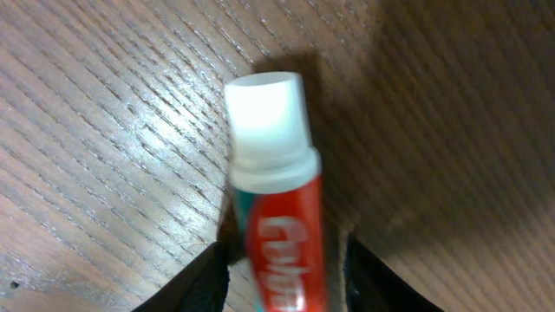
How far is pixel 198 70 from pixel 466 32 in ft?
0.221

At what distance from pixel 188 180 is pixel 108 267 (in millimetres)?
50

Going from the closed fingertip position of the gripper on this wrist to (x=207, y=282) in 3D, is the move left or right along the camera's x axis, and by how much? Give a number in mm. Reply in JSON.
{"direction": "left", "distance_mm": 19}

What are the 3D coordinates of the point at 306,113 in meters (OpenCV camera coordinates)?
(0.007, -0.012, 0.077)

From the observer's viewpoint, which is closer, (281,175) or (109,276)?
(281,175)

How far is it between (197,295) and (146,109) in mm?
51

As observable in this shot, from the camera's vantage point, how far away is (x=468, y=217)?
0.089 metres

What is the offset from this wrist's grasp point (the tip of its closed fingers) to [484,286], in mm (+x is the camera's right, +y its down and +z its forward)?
(76, 14, 6)

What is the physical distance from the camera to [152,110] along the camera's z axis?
77 millimetres

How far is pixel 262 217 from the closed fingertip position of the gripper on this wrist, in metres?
0.030

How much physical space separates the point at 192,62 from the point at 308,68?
30 millimetres

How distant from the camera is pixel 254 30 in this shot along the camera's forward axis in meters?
0.069

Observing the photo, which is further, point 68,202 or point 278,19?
point 68,202

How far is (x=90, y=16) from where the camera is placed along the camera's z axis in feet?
0.225

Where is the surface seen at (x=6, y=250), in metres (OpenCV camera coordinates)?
(-0.097, 0.033, 0.099)

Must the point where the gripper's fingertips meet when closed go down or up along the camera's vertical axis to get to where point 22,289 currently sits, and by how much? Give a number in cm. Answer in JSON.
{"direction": "down", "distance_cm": 1.7}

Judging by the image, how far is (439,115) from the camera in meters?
0.076

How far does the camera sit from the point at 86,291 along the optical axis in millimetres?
106

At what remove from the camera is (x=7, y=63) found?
73 millimetres

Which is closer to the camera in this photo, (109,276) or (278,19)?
(278,19)

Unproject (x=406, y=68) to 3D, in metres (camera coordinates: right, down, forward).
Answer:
(0.032, -0.023, 0.072)

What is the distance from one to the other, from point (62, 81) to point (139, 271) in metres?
0.068

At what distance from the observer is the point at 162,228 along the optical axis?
0.307 feet

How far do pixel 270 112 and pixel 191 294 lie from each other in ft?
0.152

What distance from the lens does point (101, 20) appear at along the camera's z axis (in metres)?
0.069
